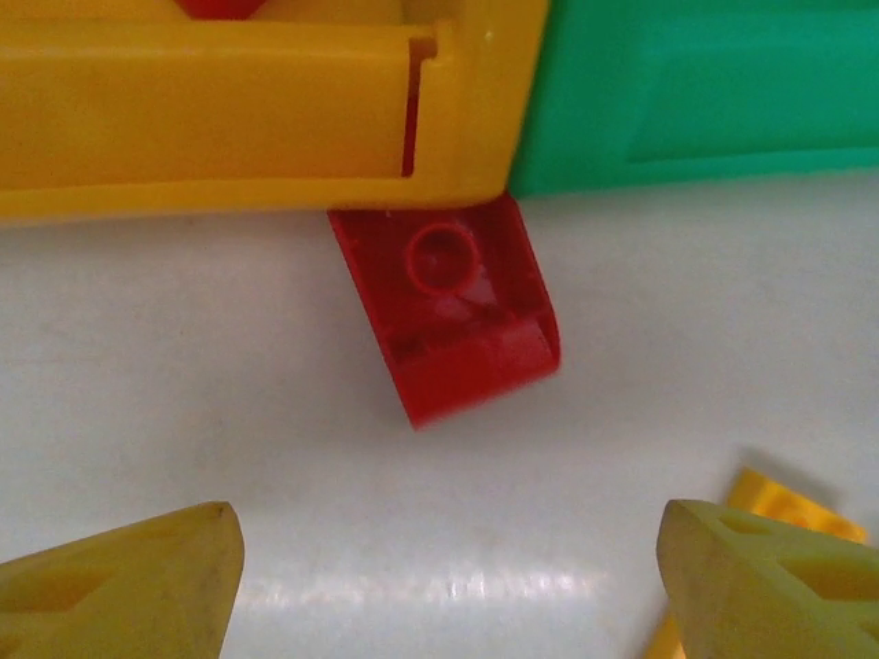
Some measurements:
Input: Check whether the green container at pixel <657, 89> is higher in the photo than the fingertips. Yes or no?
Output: yes
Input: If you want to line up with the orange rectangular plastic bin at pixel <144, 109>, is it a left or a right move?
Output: left
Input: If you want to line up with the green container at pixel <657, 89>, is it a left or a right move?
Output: right
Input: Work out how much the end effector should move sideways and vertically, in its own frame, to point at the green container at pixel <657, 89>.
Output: 28mm right, 70mm up
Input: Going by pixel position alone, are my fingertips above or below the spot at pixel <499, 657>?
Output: above
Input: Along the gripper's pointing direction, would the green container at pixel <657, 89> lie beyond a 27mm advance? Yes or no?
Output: no
